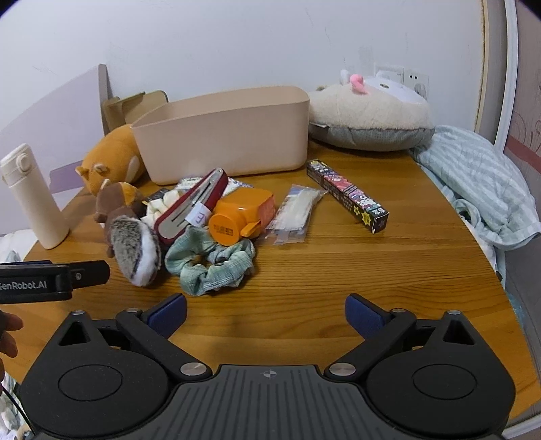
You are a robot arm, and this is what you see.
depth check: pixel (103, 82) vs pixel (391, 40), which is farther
Pixel (103, 82).

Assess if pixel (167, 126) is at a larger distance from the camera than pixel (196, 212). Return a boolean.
True

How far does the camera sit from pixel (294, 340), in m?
0.192 metres.

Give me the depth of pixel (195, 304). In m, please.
0.225 metres.

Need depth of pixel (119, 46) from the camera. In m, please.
0.487 metres.

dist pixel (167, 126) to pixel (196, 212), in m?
0.161 metres.

